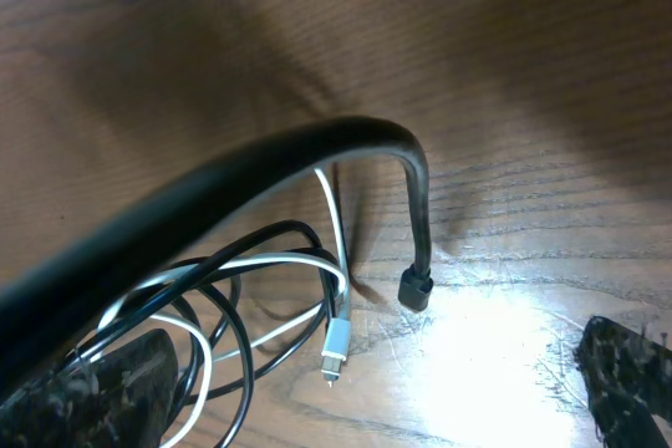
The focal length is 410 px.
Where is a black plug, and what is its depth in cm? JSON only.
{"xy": [415, 285], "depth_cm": 17.2}
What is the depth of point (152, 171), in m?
0.23
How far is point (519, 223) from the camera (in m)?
0.15
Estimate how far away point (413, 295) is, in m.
0.17
